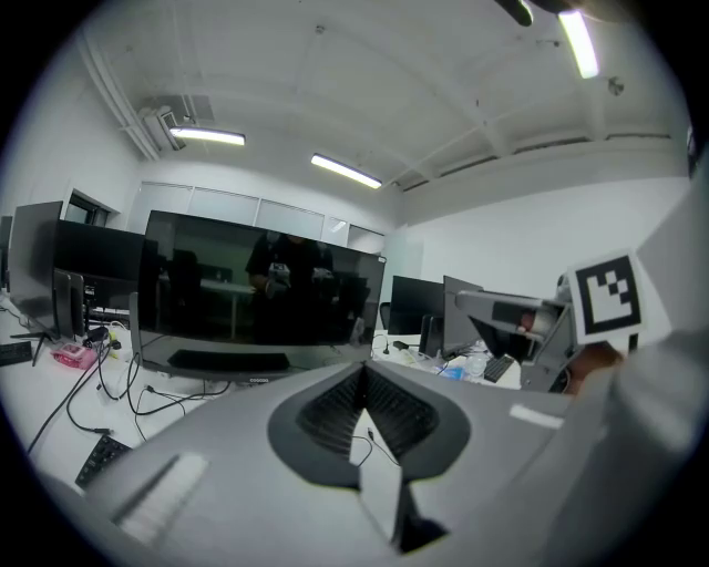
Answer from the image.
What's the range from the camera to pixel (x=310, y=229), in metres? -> The depth is 2.833 metres.
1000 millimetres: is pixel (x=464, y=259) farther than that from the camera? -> yes
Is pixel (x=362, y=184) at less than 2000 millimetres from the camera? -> no
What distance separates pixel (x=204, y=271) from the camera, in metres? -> Its depth is about 0.276 metres.
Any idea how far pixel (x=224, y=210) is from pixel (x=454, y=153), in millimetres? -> Approximately 3970 millimetres.
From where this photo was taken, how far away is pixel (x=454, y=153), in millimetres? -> Close to 2208 millimetres.
